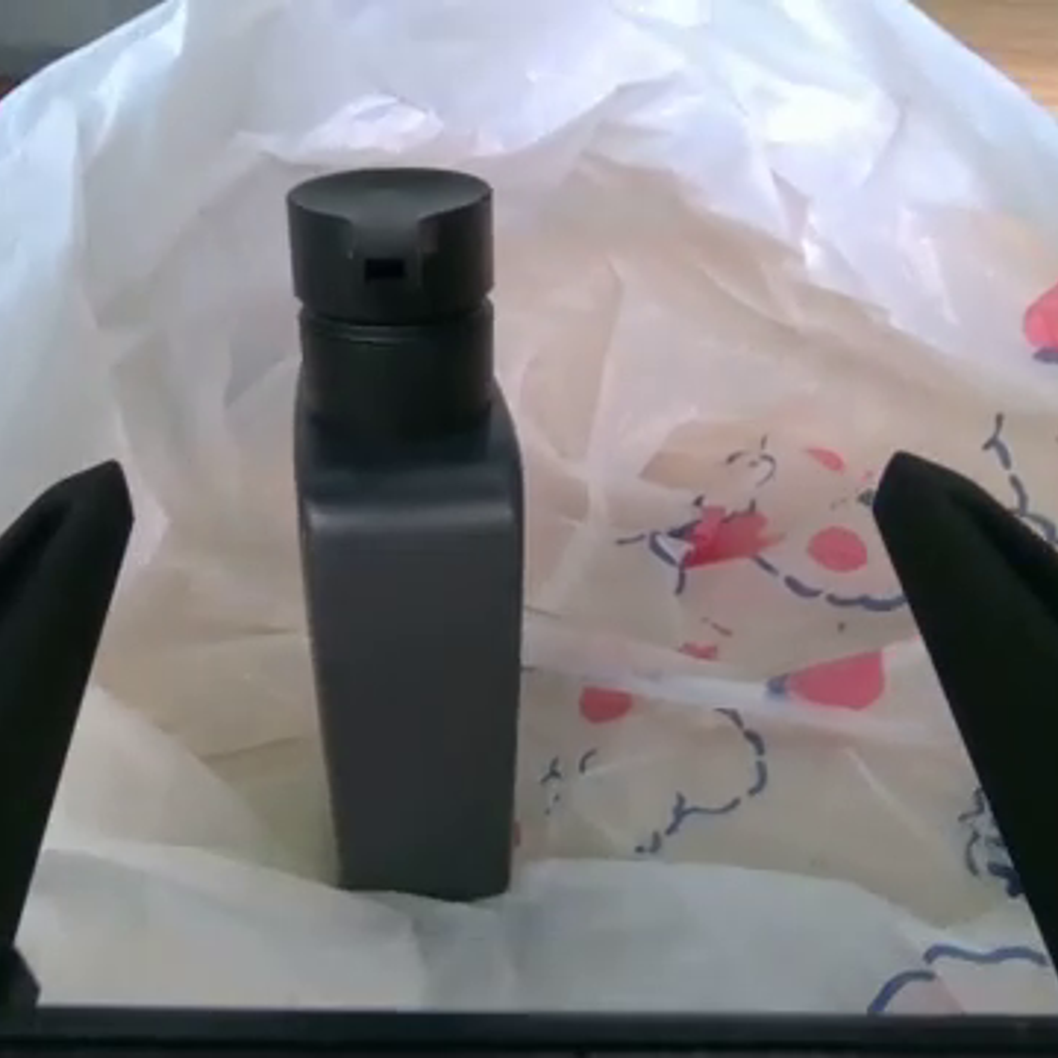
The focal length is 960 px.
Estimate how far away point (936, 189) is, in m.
0.25
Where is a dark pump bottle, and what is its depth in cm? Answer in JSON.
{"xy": [407, 459], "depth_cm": 14.7}
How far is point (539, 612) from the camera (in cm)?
27.1
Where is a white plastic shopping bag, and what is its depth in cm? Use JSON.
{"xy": [839, 265], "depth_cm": 26.1}
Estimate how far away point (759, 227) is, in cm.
26.2
